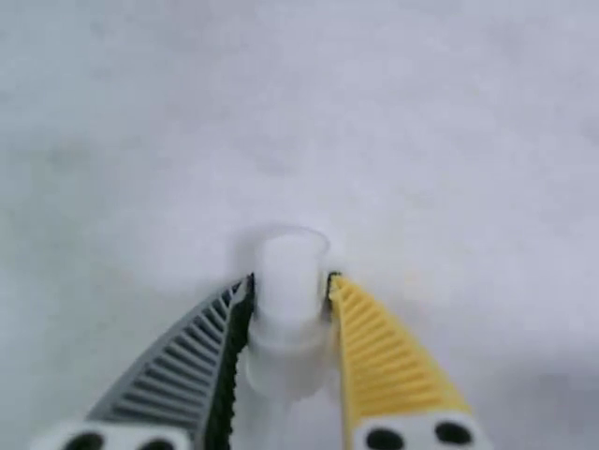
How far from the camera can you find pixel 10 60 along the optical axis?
12.5cm

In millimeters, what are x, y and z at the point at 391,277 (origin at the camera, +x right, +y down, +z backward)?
(31, 18, -146)

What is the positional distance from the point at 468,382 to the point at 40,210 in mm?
165

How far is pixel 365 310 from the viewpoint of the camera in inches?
4.59

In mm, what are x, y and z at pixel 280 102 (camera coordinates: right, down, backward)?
(-6, -37, -127)

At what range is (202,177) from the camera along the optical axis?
5.35 inches

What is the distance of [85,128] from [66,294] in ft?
0.208

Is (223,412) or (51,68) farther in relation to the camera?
(51,68)

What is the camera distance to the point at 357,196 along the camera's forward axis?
137mm

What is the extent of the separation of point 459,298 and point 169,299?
4.05 inches

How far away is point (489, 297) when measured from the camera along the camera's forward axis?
0.147 m

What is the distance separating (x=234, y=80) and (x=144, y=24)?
0.094ft

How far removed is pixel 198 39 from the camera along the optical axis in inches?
4.77

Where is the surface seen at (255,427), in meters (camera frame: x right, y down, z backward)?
(-0.018, 0.079, -0.167)

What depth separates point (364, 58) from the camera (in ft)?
0.400

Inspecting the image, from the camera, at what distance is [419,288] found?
0.483 feet

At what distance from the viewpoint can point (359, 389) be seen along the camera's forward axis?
9.1 centimetres

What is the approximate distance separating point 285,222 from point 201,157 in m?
0.034

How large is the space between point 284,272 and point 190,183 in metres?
0.043

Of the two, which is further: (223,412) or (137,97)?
(137,97)

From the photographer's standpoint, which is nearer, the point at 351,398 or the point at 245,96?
the point at 351,398
